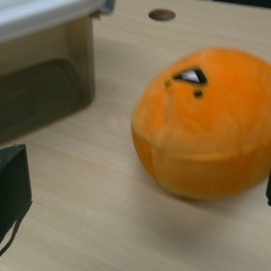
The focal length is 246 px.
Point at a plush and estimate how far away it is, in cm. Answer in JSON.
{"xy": [219, 123], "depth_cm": 15.2}
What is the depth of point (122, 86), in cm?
32.5
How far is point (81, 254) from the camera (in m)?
0.20
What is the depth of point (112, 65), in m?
0.35
